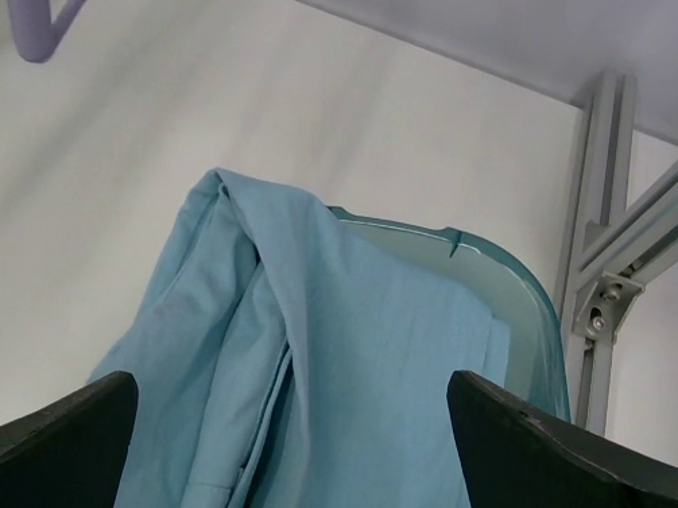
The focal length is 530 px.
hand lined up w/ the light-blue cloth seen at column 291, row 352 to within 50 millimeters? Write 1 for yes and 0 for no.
0
